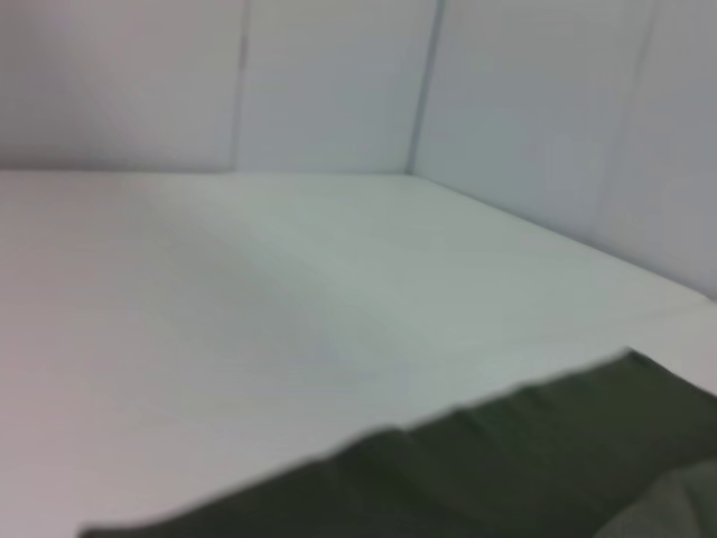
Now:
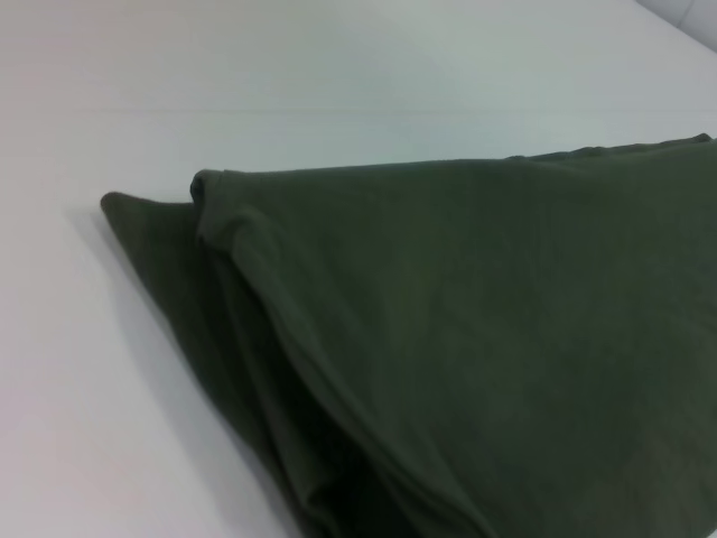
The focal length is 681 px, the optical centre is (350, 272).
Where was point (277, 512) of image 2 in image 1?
out of view
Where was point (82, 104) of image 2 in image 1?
[58, 432]
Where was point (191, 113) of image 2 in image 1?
[156, 420]
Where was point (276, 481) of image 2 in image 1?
out of view
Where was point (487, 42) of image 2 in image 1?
[420, 294]
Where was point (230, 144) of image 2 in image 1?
[193, 442]
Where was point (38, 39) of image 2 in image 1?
[18, 376]
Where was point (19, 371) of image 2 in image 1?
out of view
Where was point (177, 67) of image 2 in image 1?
[143, 377]
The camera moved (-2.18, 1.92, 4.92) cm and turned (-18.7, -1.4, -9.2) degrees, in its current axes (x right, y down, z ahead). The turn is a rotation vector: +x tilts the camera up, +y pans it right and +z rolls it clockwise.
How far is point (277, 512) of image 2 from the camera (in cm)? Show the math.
Match in image 1: out of view, so can't triangulate
Depth: about 21.0 cm
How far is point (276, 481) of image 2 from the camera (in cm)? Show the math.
Match in image 1: out of view, so can't triangulate
Depth: about 21.8 cm
